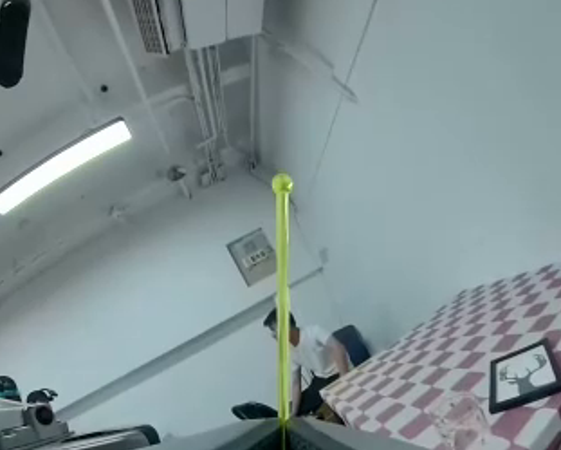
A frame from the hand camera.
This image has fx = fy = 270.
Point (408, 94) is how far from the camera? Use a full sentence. Looking through the camera, point (408, 94) is about 4.0 ft away.
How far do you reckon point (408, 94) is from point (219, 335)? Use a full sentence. A straight line from point (408, 94) to point (219, 335) would be 9.0 ft long.
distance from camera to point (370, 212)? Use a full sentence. The distance between the lens and point (370, 212) is 6.4 ft.
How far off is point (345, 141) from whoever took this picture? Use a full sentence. The distance from the camera to point (345, 141) is 6.1 ft.
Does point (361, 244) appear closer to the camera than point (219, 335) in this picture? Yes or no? yes
